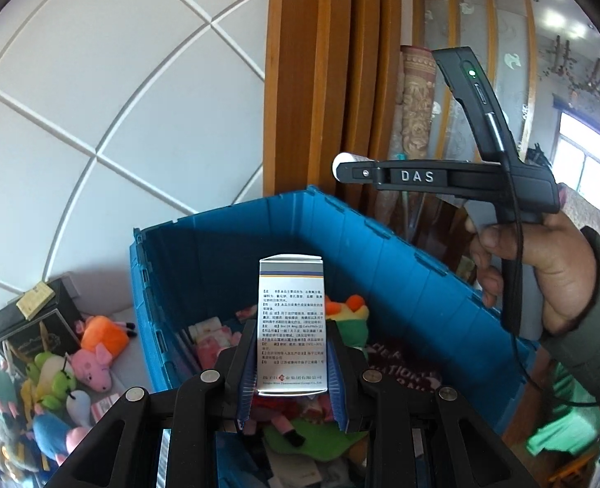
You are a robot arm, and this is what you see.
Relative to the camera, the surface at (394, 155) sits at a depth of 93.7 cm.
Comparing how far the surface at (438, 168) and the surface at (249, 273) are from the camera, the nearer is the surface at (438, 168).
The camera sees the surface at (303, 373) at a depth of 9.8 cm.
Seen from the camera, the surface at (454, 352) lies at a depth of 33.4 cm.
